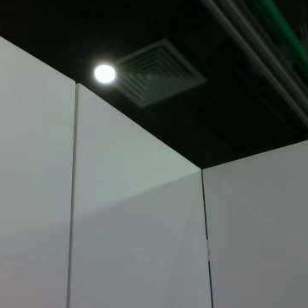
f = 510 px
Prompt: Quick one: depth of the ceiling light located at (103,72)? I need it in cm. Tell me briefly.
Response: 348.3 centimetres from the camera.

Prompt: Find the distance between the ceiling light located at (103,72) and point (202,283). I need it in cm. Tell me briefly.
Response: approx 265.1 centimetres

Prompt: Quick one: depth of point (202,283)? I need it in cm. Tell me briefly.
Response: 99.4 centimetres or so.

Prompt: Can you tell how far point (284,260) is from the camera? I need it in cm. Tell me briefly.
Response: Approximately 96.8 centimetres.

